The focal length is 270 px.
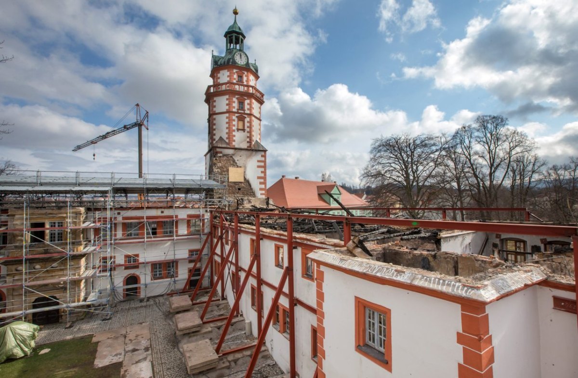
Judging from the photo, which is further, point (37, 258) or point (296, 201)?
point (296, 201)

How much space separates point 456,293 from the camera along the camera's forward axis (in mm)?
3219

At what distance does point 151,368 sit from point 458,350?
40.7 ft

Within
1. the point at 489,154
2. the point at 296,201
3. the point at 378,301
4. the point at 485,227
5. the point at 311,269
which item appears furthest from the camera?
the point at 296,201

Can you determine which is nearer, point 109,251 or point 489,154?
point 109,251

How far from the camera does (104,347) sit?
42.6 feet

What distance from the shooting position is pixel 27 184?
17141 mm

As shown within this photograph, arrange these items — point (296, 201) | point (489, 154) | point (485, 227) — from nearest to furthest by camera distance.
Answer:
point (485, 227) < point (489, 154) < point (296, 201)

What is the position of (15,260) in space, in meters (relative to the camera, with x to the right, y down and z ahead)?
(-15.92, 4.15, 15.70)

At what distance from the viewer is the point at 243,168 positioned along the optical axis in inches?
987

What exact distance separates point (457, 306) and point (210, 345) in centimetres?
1109

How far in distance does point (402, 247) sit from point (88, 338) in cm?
1642

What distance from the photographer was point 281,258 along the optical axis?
11.3 metres

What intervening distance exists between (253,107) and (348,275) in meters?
23.7

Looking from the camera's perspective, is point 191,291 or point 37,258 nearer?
point 37,258

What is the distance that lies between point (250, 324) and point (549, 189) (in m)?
29.7

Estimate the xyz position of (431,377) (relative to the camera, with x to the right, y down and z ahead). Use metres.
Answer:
(1.93, 2.55, 3.64)

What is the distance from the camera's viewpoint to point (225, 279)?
18.1 m

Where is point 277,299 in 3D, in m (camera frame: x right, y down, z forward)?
(-0.41, 3.96, 9.67)

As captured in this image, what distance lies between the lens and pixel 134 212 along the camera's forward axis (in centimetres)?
2025

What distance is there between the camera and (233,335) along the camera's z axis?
13.4 meters

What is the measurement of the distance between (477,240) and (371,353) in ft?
35.6

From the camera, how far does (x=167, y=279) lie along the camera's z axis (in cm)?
2083
